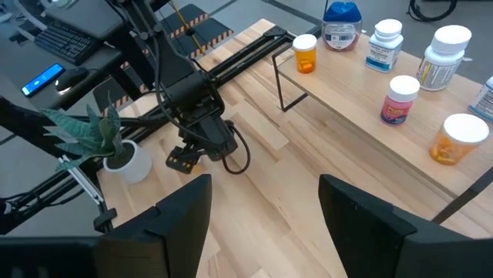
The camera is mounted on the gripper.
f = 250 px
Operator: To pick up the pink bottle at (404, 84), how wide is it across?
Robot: About 36 mm.
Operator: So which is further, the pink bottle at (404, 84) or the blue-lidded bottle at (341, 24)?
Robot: The blue-lidded bottle.
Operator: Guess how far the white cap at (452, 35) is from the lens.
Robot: About 353 mm.
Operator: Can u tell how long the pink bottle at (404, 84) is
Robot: About 80 mm.
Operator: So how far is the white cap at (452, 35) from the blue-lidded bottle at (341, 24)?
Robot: About 186 mm.
